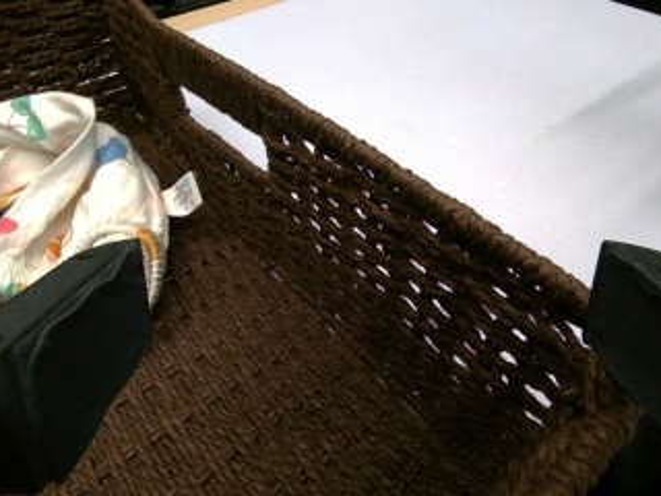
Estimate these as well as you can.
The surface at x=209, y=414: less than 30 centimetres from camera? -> yes
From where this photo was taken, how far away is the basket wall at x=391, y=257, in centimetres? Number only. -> 16.0
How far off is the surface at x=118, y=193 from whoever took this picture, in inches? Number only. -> 9.8
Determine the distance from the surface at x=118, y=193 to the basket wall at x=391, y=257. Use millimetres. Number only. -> 169
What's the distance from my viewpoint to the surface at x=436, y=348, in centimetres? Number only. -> 16.7
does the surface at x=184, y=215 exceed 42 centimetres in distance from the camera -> no
